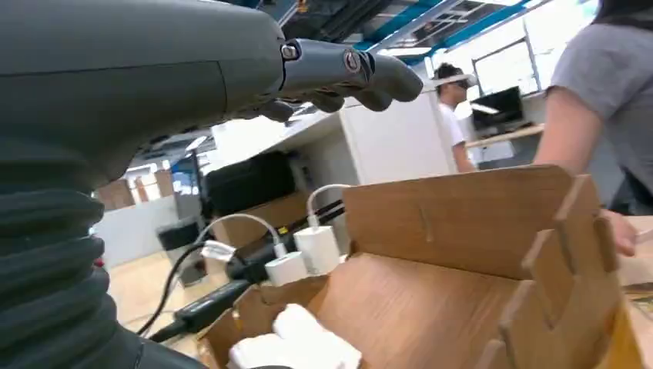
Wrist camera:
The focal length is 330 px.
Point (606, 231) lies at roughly 5.0 inches from the camera.
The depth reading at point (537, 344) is 4.1 inches.
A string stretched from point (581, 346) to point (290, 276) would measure 11.0 inches.
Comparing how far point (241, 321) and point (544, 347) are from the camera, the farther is point (241, 321).
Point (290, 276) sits 14.1 inches from the camera.
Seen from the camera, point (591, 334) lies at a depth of 4.7 inches.
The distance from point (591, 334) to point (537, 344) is 1.3 inches.
